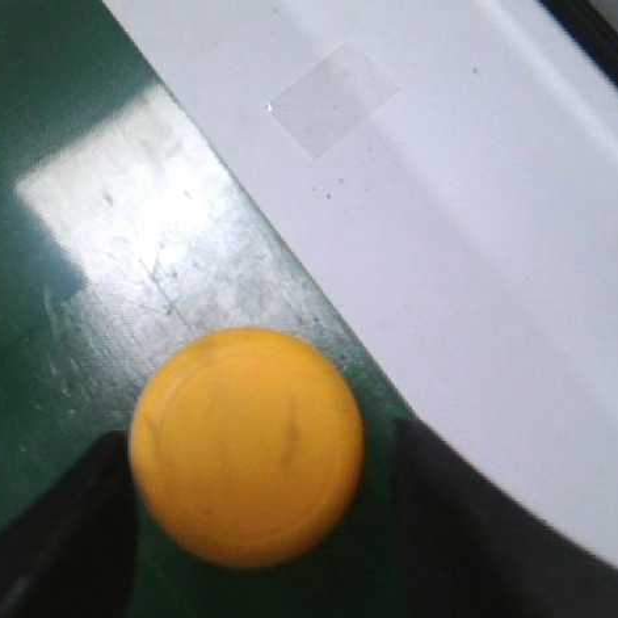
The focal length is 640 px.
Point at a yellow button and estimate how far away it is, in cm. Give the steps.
Pixel: (247, 446)
Opposite edges: (164, 363), (330, 528)
Size in pixels = sqrt((330 - 164)^2 + (528 - 363)^2) = 234 px
Physical size: about 4.0 cm
Depth = focal length * physical size / size in pixels = 640 * 4.0 / 234 = 10.9 cm
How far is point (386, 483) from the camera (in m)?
0.174
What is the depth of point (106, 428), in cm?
17.5
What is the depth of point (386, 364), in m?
0.252
